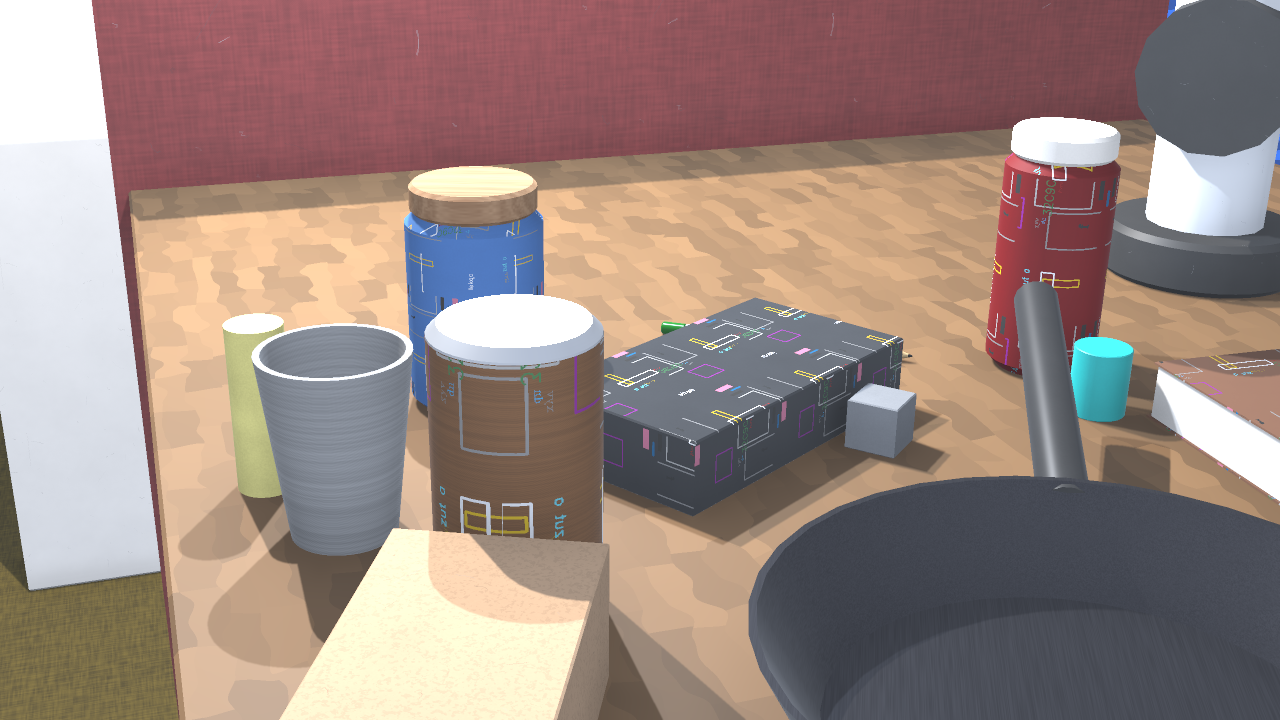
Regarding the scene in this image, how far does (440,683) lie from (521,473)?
108 millimetres

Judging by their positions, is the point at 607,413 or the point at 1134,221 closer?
the point at 607,413

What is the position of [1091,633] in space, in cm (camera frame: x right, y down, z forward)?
(17.4, 10.5, 57.0)

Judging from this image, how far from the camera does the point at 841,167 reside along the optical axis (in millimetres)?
1261

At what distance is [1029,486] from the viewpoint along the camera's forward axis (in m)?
0.601

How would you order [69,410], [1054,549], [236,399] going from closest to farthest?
[1054,549], [236,399], [69,410]

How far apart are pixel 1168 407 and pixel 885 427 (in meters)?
0.157

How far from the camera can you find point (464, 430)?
530 millimetres

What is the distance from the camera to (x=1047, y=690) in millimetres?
534

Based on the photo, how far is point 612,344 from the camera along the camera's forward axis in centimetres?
86.3

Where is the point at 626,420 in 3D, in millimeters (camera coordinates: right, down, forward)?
(-6, 28, 674)

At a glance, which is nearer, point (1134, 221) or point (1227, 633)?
point (1227, 633)

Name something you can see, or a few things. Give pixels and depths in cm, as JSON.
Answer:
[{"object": "box", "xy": [734, 399], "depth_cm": 69.5}, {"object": "can", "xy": [516, 418], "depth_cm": 52.4}]

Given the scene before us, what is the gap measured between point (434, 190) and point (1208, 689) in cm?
41.4

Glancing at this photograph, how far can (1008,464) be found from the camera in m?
0.719

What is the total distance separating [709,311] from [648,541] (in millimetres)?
300

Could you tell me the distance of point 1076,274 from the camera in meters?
0.794

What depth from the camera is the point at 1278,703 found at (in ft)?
1.733
